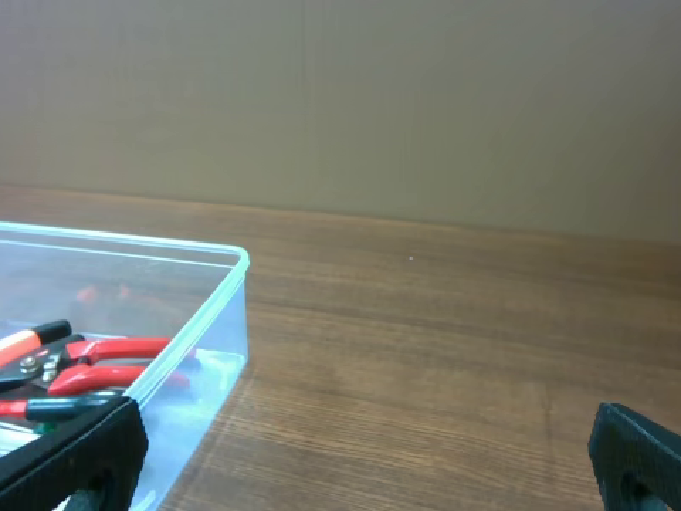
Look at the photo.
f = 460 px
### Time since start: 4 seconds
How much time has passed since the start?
4 seconds have passed since the start.

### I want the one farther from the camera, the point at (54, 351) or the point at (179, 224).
point at (179, 224)

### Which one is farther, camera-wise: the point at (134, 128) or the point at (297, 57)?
point at (134, 128)

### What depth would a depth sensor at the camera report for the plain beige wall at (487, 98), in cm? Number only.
53.9

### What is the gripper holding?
Nothing

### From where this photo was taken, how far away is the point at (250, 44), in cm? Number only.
58.3

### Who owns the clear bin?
Can't tell from the photo

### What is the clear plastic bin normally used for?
Storing things

